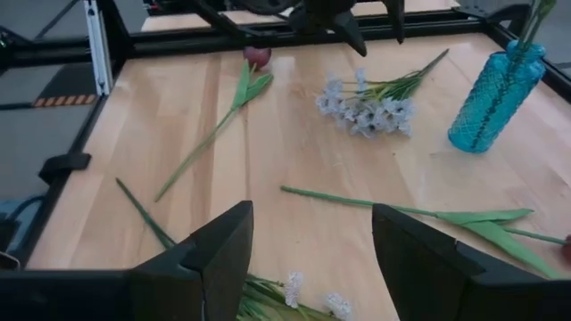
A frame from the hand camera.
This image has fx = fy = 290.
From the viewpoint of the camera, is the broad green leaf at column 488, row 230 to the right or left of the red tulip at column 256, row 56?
right

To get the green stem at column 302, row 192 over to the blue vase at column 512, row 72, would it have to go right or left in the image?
right

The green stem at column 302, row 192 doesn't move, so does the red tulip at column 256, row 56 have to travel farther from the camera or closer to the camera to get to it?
closer

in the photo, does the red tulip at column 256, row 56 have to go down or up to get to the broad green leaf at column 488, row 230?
down

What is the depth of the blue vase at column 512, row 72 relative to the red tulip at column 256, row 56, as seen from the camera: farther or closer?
closer

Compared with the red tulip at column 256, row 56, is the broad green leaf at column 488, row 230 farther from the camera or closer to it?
closer

